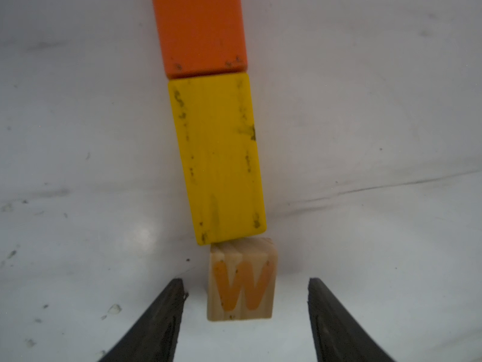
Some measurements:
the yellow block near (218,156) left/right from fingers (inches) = 0.4 left
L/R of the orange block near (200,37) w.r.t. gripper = left
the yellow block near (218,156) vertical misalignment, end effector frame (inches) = 2.4 up
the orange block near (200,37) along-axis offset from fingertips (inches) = 0.6
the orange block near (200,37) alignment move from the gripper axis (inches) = 0.6 left and 3.8 up
